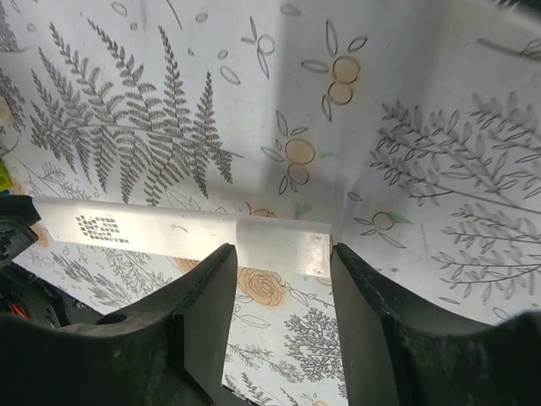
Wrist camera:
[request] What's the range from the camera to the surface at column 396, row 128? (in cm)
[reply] 12.4 centimeters from the camera.
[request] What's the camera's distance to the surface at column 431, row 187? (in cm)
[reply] Somewhere near 12.7 centimeters.
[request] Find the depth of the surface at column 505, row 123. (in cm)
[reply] 10.8 centimeters, roughly.
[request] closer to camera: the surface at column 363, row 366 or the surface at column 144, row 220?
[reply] The surface at column 363, row 366 is closer to the camera.
